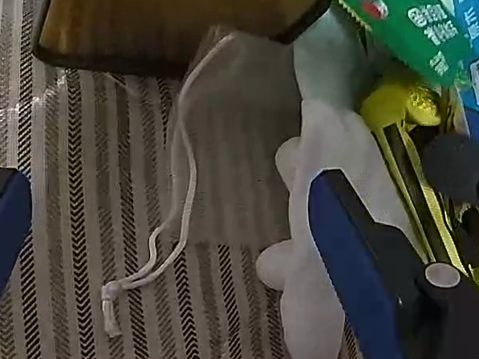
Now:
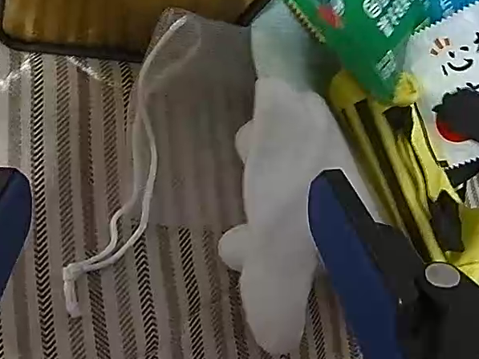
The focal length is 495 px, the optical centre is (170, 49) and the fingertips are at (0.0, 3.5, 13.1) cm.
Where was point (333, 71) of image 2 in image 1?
[367, 91]
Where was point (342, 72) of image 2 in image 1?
[376, 93]
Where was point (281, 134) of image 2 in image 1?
[324, 154]
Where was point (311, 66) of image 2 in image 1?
[350, 85]
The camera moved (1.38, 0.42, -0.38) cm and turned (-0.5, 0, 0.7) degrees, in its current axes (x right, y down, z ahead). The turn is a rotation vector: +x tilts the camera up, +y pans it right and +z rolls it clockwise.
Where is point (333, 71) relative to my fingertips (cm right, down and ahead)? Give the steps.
Same point in image 1: (367, 91)
Lens distortion: too large to triangulate
Depth by eye ~ 16.3 cm
Right of the camera ~ 5.6 cm
Down from the camera ~ 0.7 cm
Offset = (right, down, depth) - fingertips = (5.6, 0.7, 16.3) - (0.0, 3.5, 13.1) = (5.6, -2.8, 3.2) cm
Between the fingers? no
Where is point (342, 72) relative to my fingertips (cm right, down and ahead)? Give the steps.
Same point in image 1: (376, 93)
Lens distortion: too large to triangulate
Depth by eye ~ 15.8 cm
Right of the camera ~ 5.7 cm
Down from the camera ~ 0.8 cm
Offset = (right, down, depth) - fingertips = (5.7, 0.8, 15.8) - (0.0, 3.5, 13.1) = (5.7, -2.7, 2.7) cm
Between the fingers? no
